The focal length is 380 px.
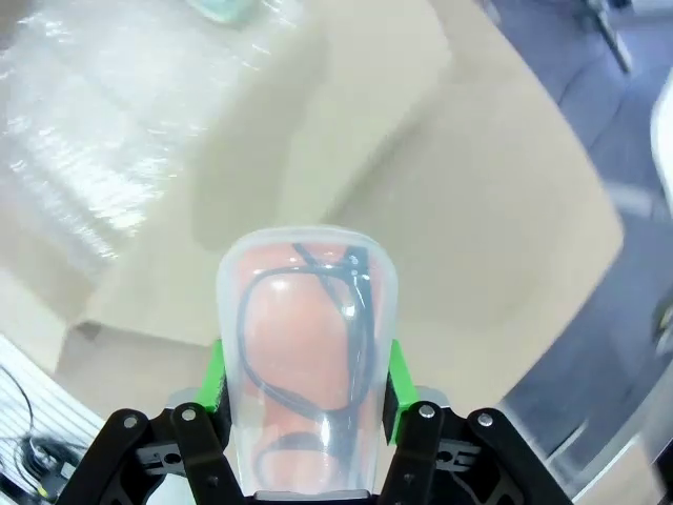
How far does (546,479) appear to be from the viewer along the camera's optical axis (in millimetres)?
72

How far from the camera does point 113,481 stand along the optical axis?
6.9cm

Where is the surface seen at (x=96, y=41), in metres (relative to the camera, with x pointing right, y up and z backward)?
(-0.210, 0.190, -0.247)

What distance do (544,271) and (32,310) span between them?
494 millimetres

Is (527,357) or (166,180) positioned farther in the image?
(527,357)

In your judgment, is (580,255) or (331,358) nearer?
(331,358)

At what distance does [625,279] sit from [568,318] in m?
1.430

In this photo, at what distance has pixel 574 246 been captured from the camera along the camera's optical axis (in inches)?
15.50

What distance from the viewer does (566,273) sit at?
40.1 cm

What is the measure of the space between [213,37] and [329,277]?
25.7 centimetres

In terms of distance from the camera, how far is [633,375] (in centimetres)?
162.9

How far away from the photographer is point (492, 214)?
36.2 cm

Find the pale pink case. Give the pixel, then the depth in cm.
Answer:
(306,337), 12.4 cm

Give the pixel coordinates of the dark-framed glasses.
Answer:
(352, 305)

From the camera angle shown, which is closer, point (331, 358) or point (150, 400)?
point (331, 358)

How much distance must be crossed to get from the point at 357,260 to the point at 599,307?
1746 millimetres

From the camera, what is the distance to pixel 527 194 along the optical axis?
0.363m

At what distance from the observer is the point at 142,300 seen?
0.250 meters

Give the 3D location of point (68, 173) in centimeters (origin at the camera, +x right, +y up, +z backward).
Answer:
(-23.8, 7.7, -27.5)
